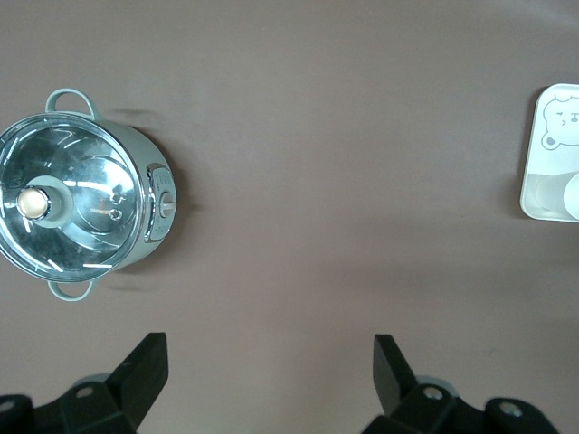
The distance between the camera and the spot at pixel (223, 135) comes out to 605 millimetres.
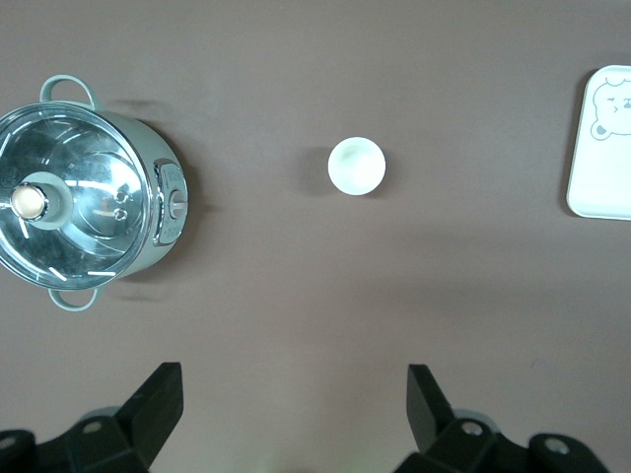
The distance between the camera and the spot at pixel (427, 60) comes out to 569 millimetres.
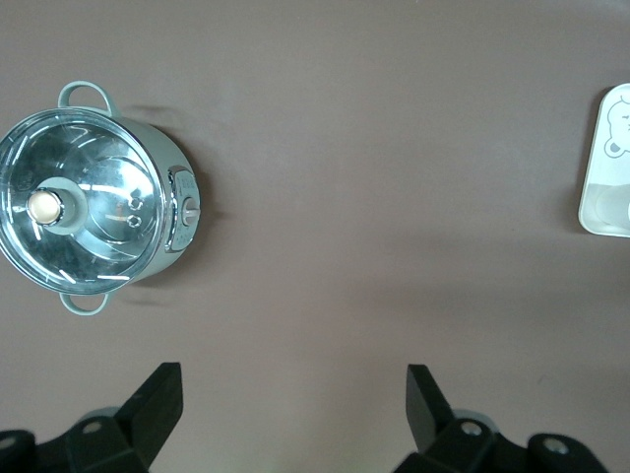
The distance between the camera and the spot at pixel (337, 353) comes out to 642 millimetres.
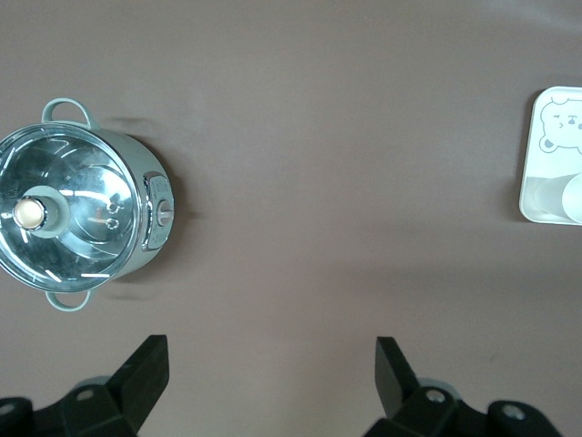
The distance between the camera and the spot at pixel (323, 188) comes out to 609 millimetres.
